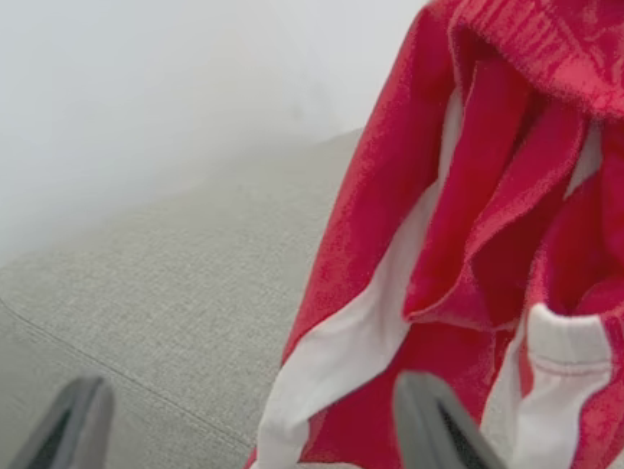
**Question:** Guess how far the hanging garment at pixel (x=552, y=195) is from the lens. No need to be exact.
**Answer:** approx. 21 cm

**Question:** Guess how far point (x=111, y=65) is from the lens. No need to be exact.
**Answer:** approx. 87 cm

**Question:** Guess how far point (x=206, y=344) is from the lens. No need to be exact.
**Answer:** approx. 46 cm

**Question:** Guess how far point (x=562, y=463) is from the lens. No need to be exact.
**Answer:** approx. 19 cm

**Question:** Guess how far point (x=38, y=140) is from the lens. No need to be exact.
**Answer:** approx. 81 cm

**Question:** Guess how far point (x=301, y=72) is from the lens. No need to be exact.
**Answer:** approx. 130 cm

